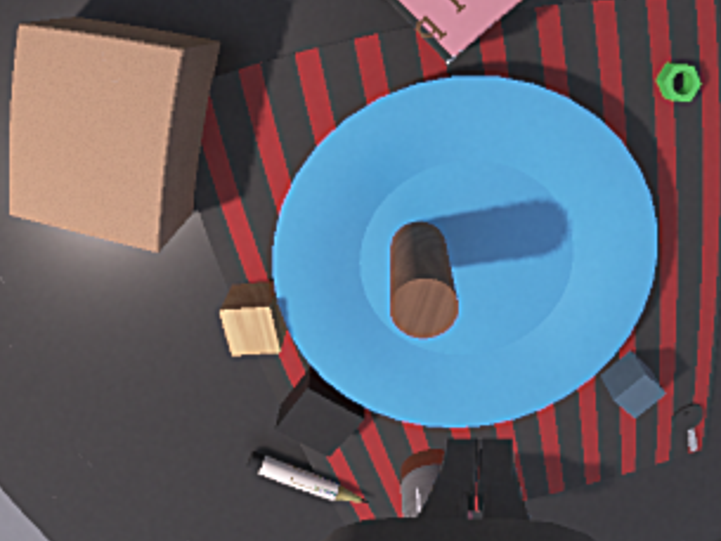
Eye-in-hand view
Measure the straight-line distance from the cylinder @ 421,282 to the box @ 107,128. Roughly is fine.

about 15 centimetres

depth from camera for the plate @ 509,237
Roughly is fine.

about 28 centimetres

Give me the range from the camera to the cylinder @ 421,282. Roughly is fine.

about 22 centimetres

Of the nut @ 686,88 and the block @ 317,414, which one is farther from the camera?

the block

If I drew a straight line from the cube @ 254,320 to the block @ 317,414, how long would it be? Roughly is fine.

about 7 centimetres

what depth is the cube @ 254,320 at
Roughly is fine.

about 28 centimetres

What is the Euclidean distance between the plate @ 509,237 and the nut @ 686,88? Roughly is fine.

about 13 centimetres

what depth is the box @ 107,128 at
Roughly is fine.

about 22 centimetres

